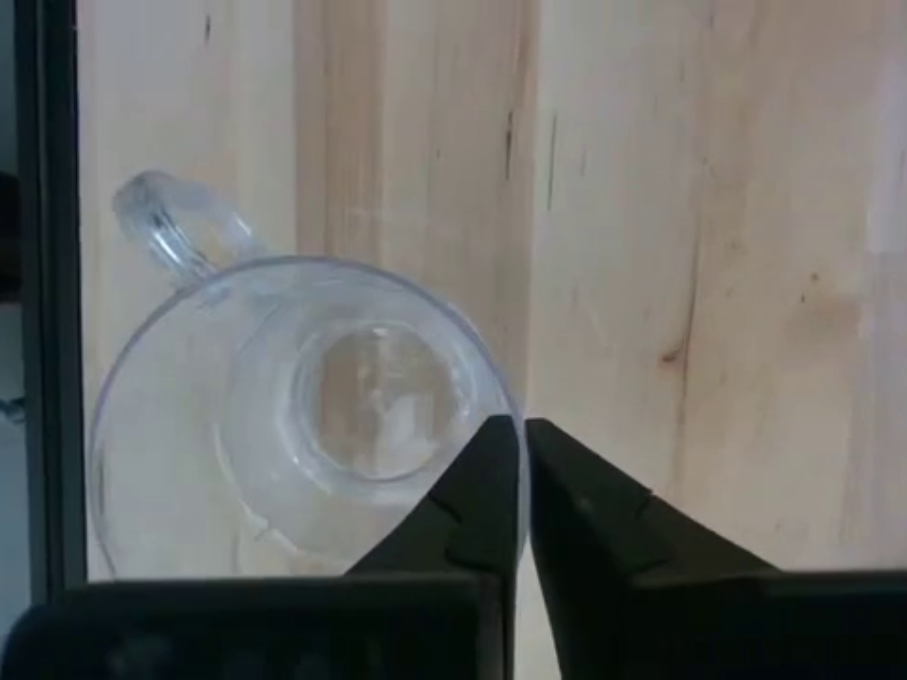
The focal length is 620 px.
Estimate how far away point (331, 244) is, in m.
0.18
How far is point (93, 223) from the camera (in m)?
0.19
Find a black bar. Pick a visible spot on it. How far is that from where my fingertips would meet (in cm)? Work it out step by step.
Where the fingertips would meet: pixel (536, 444), depth: about 10.9 cm
Black bar: pixel (48, 106), depth: about 18.9 cm
Ahead = object depth - fingertip depth = 18.9 - 10.9 = 8.0 cm
Right of the fingertips: about -14.3 cm
Down from the fingertips: about -9.0 cm
Distance = sqrt(ahead^2 + right^2 + down^2) = sqrt(8.0^2 + (-14.3)^2 + (-9.0)^2) = 18.7 cm
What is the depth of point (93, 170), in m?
0.19
